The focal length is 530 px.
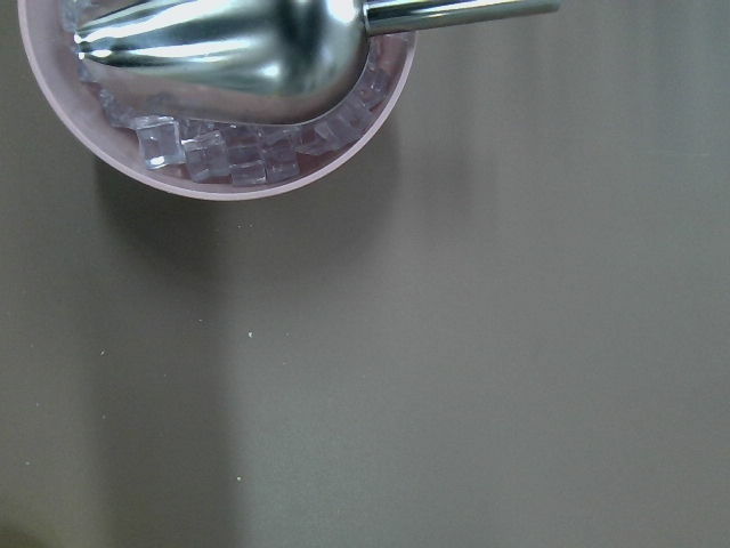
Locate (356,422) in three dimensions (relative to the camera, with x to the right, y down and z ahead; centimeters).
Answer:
(-0.7, 10.7, 37.3)

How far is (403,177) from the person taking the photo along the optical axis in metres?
0.374

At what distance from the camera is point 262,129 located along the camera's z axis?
309 mm

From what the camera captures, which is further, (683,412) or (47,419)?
(683,412)

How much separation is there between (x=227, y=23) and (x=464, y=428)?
29.9 centimetres

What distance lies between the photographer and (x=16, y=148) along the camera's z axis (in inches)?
13.73

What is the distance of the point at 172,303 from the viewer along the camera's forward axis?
14.17 inches

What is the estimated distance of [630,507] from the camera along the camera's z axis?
392mm

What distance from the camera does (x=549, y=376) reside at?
386 mm

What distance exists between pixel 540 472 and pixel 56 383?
34.4cm

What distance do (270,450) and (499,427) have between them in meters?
0.164

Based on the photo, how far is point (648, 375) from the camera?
0.393m

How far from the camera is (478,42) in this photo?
378mm

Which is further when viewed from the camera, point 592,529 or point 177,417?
point 592,529

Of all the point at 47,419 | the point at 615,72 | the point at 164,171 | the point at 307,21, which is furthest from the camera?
the point at 615,72

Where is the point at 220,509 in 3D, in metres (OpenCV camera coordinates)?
(-0.101, 0.164, 0.364)

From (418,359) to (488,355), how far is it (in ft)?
0.170

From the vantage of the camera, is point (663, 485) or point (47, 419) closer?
point (47, 419)

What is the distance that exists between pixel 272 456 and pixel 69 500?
138 mm

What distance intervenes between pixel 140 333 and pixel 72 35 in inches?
7.29

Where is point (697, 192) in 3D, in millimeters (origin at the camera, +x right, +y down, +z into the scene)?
(248, -60, 395)

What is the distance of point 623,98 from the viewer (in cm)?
38.9

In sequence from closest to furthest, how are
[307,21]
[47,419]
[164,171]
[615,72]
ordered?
1. [307,21]
2. [164,171]
3. [47,419]
4. [615,72]
